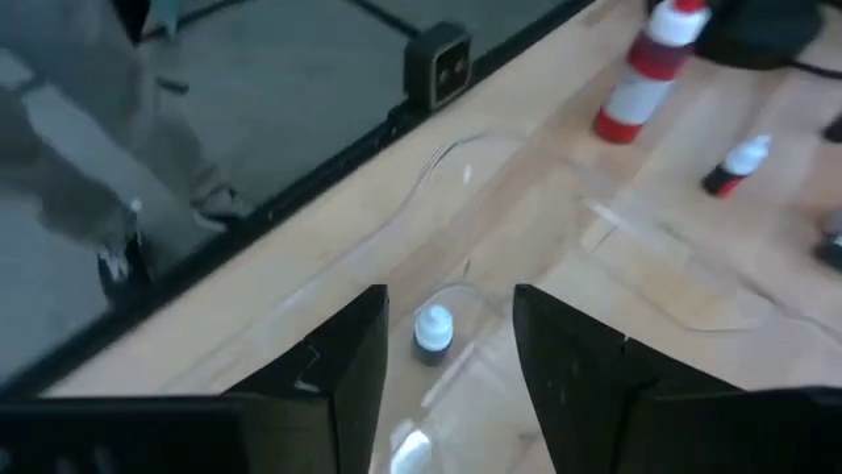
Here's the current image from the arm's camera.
Q1. Looking down from my wrist, is the small bottle at column 743, row 159 off to my left? (Y/N)
A1. N

Q2. Would the gripper still be short of the small bottle at column 743, row 159 after advancing 8cm in the direction it points? (Y/N)
A2. Y

